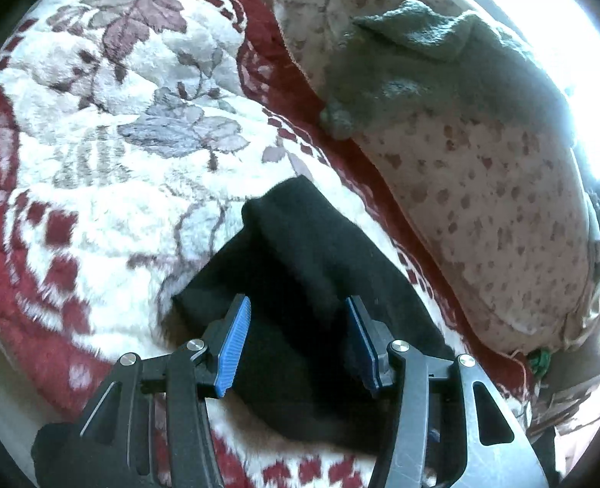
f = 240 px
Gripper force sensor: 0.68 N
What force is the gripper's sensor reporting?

0.68 N

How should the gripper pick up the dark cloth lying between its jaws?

Pinch a raised fold of the cloth and lift it slowly so the bedding underneath isn't caught.

What's the camera depth reading for the surface at (297, 157)? Measure in m. No need to be exact. Leave out the unit.

0.27

Checking: how far is the spot at (300, 286) from my camera right now? Measure in m. No need to be exact. Leave out the unit.

0.12

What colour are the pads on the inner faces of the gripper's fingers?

The pads on the gripper's fingers are blue.

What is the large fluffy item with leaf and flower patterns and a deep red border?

A floral blanket

